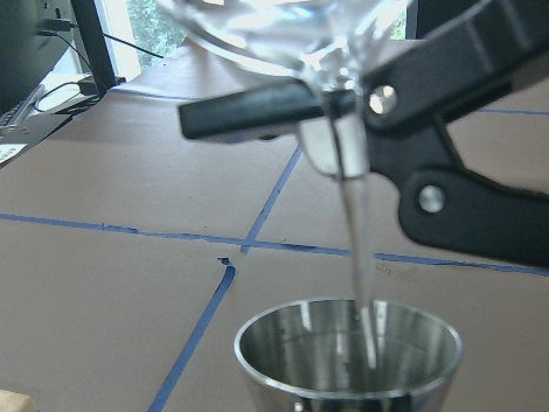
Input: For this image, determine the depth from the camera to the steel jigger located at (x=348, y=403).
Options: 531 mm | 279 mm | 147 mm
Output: 147 mm
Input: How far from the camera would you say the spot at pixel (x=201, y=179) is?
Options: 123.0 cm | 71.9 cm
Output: 71.9 cm
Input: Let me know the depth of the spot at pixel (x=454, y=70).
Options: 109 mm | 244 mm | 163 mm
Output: 109 mm
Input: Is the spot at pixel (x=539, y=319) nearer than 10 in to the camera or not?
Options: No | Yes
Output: No
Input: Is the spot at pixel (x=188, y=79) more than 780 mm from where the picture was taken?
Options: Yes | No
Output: Yes
